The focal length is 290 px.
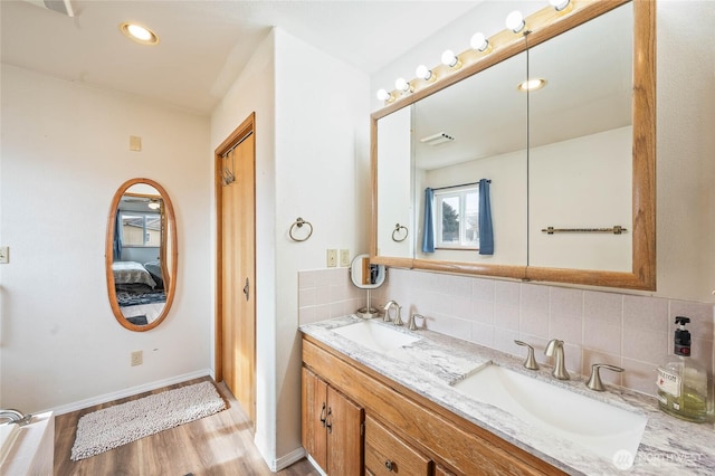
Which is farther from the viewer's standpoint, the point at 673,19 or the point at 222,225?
the point at 222,225

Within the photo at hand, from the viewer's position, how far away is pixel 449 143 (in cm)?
147

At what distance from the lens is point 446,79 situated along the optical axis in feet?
4.62

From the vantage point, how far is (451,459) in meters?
0.89

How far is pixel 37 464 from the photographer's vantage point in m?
1.12

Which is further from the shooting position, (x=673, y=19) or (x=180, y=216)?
(x=180, y=216)

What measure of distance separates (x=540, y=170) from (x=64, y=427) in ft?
10.7

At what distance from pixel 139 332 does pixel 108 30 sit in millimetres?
2140

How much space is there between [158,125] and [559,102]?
288 centimetres

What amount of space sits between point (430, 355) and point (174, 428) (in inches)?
74.6

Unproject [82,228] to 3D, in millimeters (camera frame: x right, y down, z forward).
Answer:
(-2093, -72, 2176)

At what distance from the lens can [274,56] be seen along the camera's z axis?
1.59 metres

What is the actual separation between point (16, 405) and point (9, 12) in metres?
2.40

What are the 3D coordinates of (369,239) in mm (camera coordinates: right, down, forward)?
(81, 12, 1982)

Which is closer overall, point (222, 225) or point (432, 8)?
point (432, 8)

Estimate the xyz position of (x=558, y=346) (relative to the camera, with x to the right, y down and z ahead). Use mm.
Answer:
(745, 405, 1063)

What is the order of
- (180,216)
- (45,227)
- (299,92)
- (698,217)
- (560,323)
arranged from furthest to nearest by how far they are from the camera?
1. (180,216)
2. (45,227)
3. (299,92)
4. (560,323)
5. (698,217)

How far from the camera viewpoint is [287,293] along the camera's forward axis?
162 cm

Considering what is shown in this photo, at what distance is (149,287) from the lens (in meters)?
2.43

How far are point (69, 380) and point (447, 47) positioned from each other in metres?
3.39

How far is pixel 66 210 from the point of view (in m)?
2.12

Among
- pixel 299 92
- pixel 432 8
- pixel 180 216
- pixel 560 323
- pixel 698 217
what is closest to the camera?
pixel 698 217

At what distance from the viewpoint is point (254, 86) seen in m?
1.84
